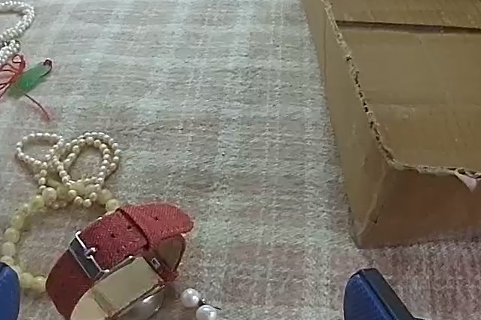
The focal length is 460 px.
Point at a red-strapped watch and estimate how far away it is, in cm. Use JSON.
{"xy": [126, 256], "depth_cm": 15.7}
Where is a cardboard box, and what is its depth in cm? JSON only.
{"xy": [474, 104], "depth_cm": 23.9}
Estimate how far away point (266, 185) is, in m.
0.23
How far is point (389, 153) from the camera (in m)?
0.15
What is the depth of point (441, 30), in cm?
28.7
